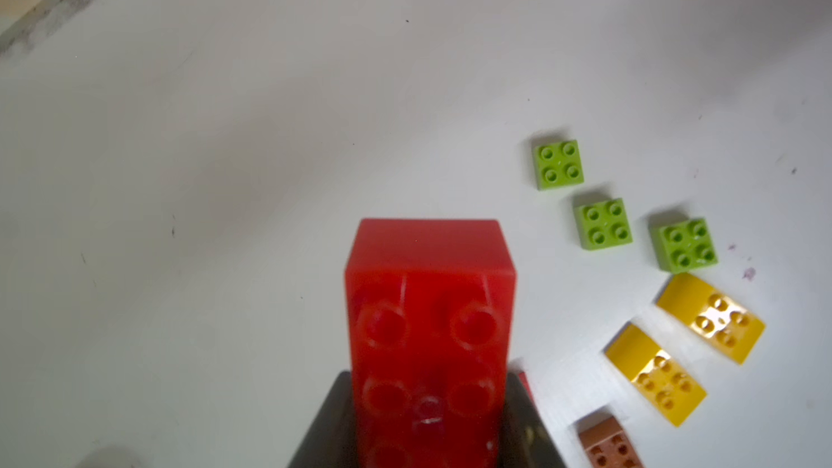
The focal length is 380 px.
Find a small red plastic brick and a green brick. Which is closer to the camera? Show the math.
Small red plastic brick: at (431, 272), depth ≈ 6.7 cm
Green brick: at (558, 162), depth ≈ 29.4 cm
Compare the depths: 6.7 < 29.4
Closer: small red plastic brick
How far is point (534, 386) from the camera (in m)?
0.29
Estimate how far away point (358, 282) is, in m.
0.07
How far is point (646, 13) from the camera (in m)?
0.30
